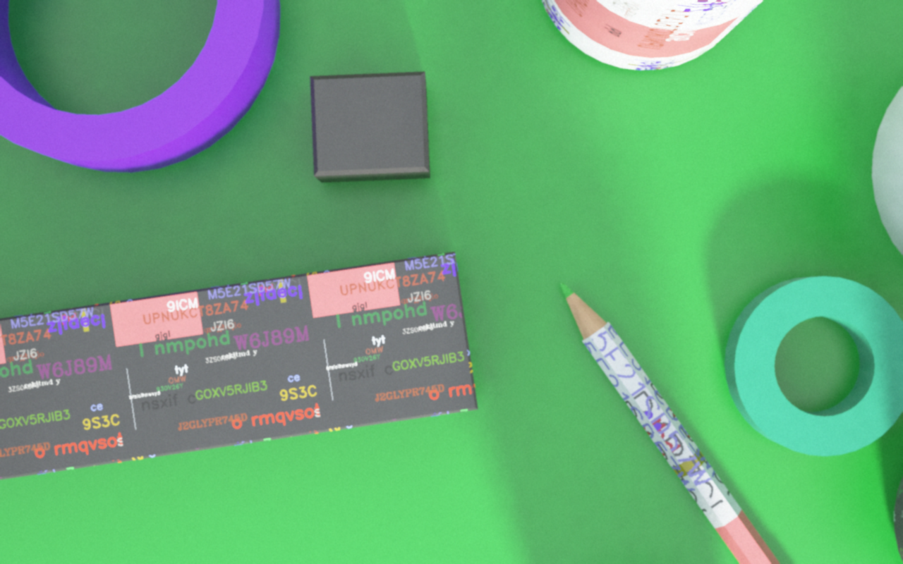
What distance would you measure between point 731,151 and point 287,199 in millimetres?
147

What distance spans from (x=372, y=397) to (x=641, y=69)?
0.139 meters

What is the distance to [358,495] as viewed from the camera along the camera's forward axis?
539mm

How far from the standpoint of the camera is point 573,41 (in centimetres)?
53.1

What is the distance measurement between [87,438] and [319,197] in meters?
0.109

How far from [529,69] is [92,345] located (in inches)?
6.58

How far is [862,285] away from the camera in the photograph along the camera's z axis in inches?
20.51

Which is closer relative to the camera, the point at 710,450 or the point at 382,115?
the point at 382,115

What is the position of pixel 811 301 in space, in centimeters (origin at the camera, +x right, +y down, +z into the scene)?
(11.4, 0.6, 52.1)

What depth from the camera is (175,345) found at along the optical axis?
501 millimetres

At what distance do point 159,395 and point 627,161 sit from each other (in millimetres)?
170

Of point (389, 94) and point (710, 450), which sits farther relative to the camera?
point (710, 450)

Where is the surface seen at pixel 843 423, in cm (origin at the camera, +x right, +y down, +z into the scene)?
(12.5, 4.5, 52.1)

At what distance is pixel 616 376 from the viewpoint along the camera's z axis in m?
0.530

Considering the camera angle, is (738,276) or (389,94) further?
(738,276)

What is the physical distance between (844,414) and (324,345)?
0.166m

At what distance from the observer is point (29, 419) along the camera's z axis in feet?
1.643

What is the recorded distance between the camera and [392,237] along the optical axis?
0.540m

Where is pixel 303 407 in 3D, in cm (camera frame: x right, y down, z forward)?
(-4.5, 3.8, 50.1)

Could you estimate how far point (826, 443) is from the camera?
521mm

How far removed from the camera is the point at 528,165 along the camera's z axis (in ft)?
1.771
